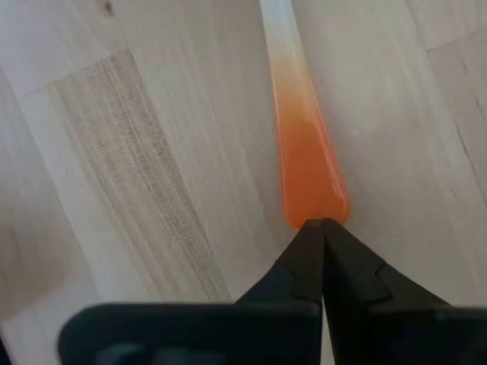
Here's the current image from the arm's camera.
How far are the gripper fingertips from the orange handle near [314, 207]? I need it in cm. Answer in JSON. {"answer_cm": 1.6}
